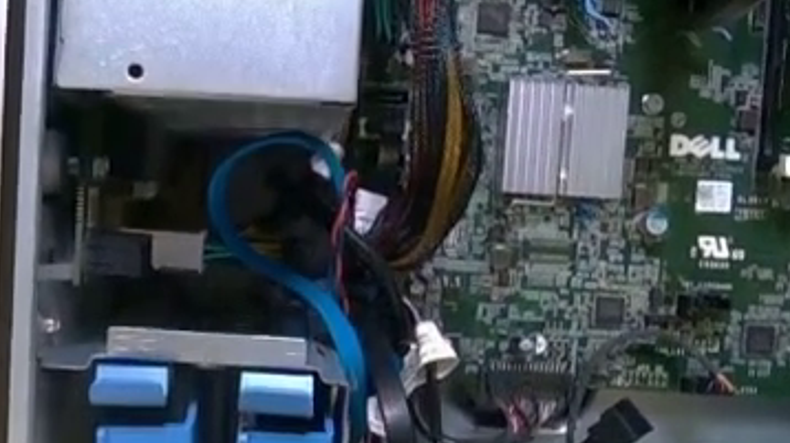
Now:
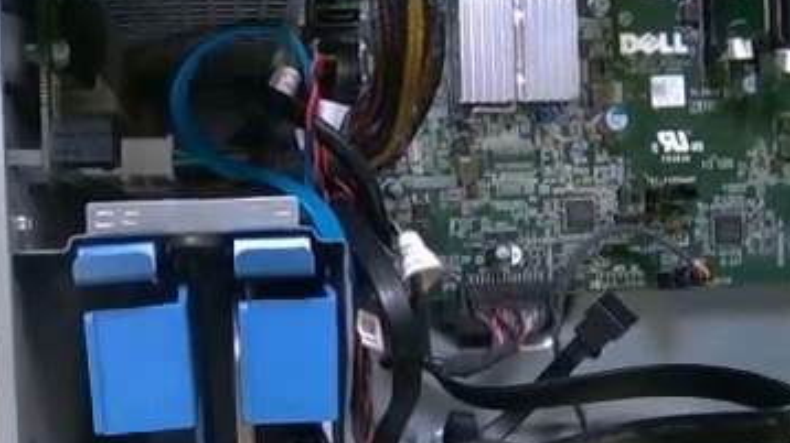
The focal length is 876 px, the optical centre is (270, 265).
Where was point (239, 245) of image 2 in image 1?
[246, 379]
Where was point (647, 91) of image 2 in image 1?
[692, 195]
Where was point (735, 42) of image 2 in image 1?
[788, 159]
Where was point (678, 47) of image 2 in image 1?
[730, 153]
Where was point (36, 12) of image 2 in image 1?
[80, 125]
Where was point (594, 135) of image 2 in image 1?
[633, 234]
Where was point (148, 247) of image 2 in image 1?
[162, 373]
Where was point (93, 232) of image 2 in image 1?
[113, 353]
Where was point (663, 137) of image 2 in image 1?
[703, 242]
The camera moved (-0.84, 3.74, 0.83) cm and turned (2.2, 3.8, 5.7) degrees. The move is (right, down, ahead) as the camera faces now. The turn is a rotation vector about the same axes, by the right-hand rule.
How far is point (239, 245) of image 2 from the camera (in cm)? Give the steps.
Match in image 1: (246, 379)
Lens distortion: small
With the camera's turn undone = (246, 379) rotated by (-2.2, -3.8, -5.7) degrees = (201, 419)
Disparity in y = 419 - 245 = 174 px
Pixels from centre = 419 - 265 = 154 px
Depth = (focal length * move down - pixels from centre * move ahead) / disparity = (876 * 3.74 - 154 * 0.83) / 174 = (3276.24 - 127.82) / 174 = 3148.42 / 174 = 18.1 cm
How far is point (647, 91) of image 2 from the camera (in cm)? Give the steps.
Match in image 1: (692, 195)
Lens distortion: small
With the camera's turn undone = (692, 195) rotated by (-2.2, -3.8, -5.7) degrees = (614, 193)
Disparity in y = 193 - 91 = 102 px
Pixels from centre = 193 - 265 = -72 px
Depth = (focal length * move down - pixels from centre * move ahead) / disparity = (876 * 3.74 - (-72) * 0.83) / 102 = (3276.24 - (-59.76)) / 102 = 3336 / 102 = 32.7 cm
